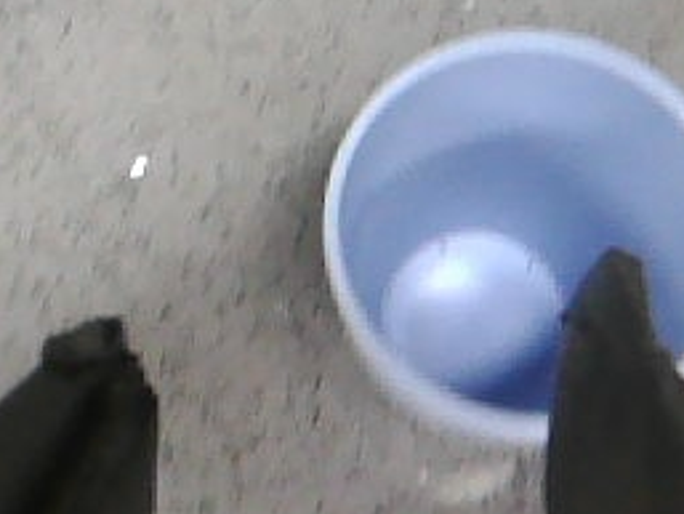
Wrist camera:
### Estimate depth: the spot at (416, 443). In cm, please. Tell me briefly.
I'd say 33.5 cm.

### Depth to the spot at (661, 254), please. In cm, please. Tell me briefly.
About 27.0 cm from the camera.

### Can you tell how far the spot at (272, 81) is from the camera? In cm, please. Tell me briefly.
35.9 cm or so.

